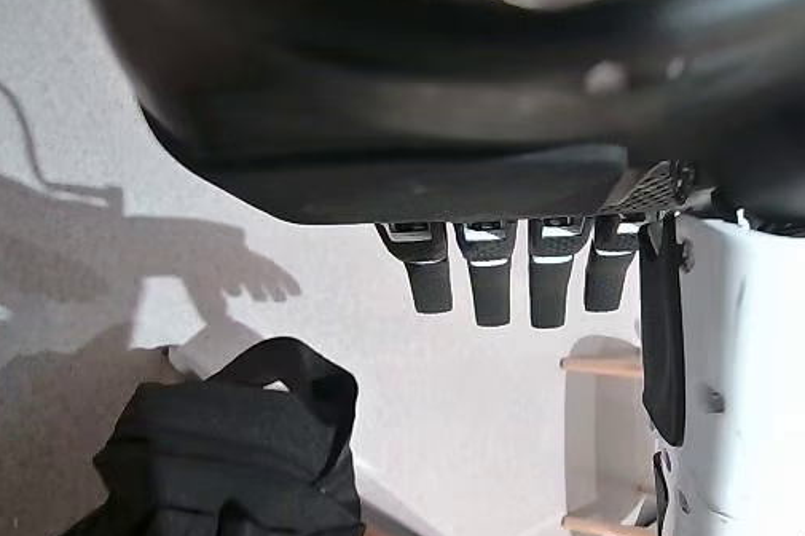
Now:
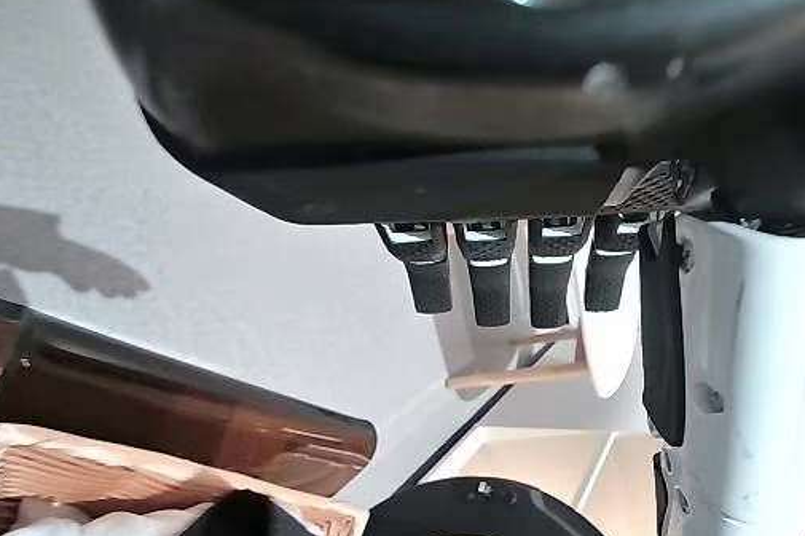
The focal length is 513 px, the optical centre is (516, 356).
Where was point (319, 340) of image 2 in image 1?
[456, 454]
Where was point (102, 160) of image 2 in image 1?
[331, 270]
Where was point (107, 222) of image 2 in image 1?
[318, 321]
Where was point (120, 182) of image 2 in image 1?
[338, 290]
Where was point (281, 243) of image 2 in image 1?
[448, 358]
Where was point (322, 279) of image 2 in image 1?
[474, 397]
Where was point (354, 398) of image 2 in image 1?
[473, 517]
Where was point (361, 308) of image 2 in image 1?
[500, 429]
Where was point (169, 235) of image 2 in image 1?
[361, 339]
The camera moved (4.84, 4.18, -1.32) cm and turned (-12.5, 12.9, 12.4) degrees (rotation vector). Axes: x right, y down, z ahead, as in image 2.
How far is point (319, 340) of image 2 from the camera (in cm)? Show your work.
In image 1: (456, 454)
Lens distortion: small
With the camera's turn undone = (456, 454) rotated by (12.5, -12.9, -12.4) degrees = (348, 367)
Shift in x = 348 − 319 = 29 px
Pixels from centre = 348 − 516 = -168 px
Depth = (focal length × move right − pixels from centre × move ahead) / shift = (513 × 4.84 − (-168) × (-1.32)) / 29 = (2482.92 − 221.76) / 29 = 2261.16 / 29 = 78.0 cm
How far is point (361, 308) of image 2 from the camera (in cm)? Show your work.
In image 1: (500, 429)
Lens distortion: small
With the camera's turn undone = (500, 429) rotated by (12.5, -12.9, -12.4) degrees = (387, 332)
Shift in x = 387 − 361 = 26 px
Pixels from centre = 387 − 516 = -129 px
Depth = (focal length × move right − pixels from centre × move ahead) / shift = (513 × 4.84 − (-129) × (-1.32)) / 26 = (2482.92 − 170.28) / 26 = 2312.64 / 26 = 88.9 cm
